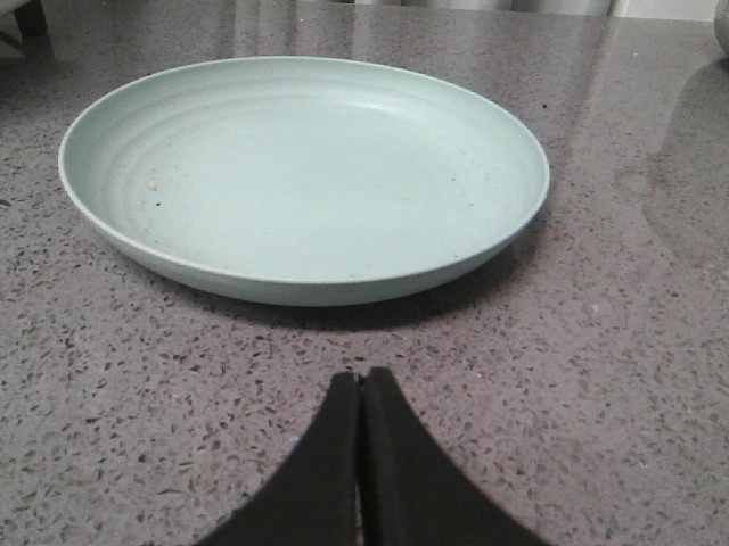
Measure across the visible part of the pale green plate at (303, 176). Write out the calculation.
True span ≈ 18.4 cm
Opposite edges: (59, 169), (547, 193)
Apparent span = √((547 − 59)² + (193 − 169)²) = 489 px
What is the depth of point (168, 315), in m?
0.19
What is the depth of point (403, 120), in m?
0.31
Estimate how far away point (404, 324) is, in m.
0.20
